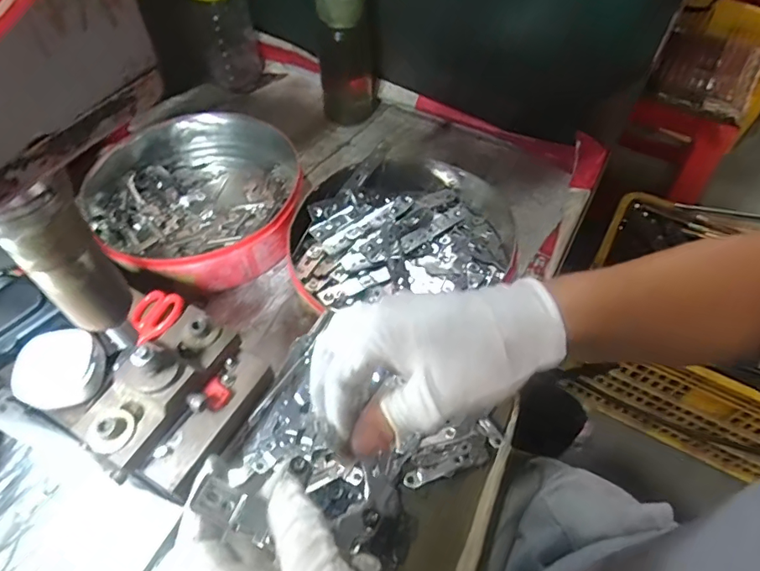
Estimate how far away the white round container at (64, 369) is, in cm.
36.6
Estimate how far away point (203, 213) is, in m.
0.585
